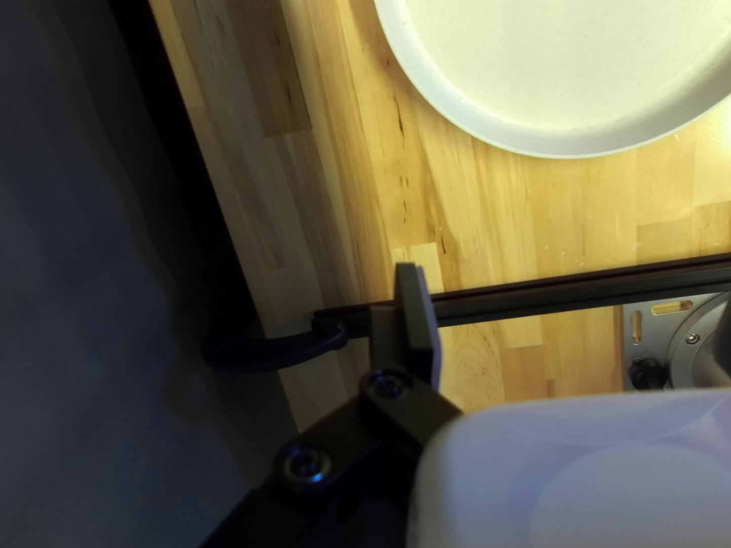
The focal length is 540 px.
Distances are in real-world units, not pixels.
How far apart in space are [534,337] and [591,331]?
0.043 meters

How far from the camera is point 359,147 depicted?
38.1 centimetres

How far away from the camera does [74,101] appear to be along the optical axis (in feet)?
1.346

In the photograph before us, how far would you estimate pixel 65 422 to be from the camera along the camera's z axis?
357 mm

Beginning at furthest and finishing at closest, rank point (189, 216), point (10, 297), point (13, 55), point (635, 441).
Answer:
1. point (189, 216)
2. point (13, 55)
3. point (10, 297)
4. point (635, 441)

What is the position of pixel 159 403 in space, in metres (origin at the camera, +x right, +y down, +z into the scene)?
(-0.175, 0.110, 0.453)

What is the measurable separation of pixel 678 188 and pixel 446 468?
373mm

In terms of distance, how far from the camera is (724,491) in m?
0.066

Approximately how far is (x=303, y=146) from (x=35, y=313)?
0.210 meters

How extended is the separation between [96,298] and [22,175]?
100 millimetres

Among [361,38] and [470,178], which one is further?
[470,178]

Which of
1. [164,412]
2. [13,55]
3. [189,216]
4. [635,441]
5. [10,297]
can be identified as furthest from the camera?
[189,216]

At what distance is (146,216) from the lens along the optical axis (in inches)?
18.62

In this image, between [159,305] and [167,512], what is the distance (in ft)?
0.567

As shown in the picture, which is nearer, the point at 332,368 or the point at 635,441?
the point at 635,441

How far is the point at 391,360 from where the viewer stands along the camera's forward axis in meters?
0.115

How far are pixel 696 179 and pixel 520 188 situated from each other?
11.4 centimetres

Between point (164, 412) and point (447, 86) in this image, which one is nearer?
point (447, 86)

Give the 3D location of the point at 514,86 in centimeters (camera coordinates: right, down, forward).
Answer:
(9.5, -12.0, 35.1)

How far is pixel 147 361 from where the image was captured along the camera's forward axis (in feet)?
1.466

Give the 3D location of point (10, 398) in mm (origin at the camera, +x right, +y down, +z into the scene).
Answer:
(-215, 75, 320)

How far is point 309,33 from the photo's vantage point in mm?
351

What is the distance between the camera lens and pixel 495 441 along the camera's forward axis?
0.241 ft
